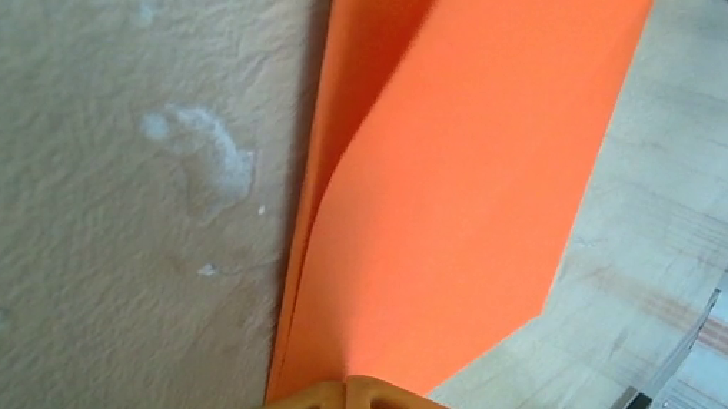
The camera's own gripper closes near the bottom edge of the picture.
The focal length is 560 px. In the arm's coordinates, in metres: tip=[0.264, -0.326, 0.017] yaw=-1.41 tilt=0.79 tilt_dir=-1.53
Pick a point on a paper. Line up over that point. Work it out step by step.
Paper: at (487, 117)
Going straight down, the gripper lands at: (335, 398)
Error right in the image ≈ 0.031 m
Error up in the image ≈ 0.043 m
Image right, in the arm's axes = (cos(yaw), sin(yaw)) = (cos(-1.41), sin(-1.41)) = (0.160, -0.987)
Image up, in the arm's axes = (-sin(yaw), cos(yaw)) = (0.987, 0.160)
Move = error right × image right + error up × image up = 0.031 × (0.160, -0.987) + 0.043 × (0.987, 0.160) = (0.047, -0.024) m
New position = tip + move = (0.264, -0.326) + (0.047, -0.024) = (0.311, -0.350) m
Length of the move = √(0.047² + (-0.024)²) = 0.053 m
Lined up to begin with (within 0.02 m)? 0.053 ≥ 0.02, so no
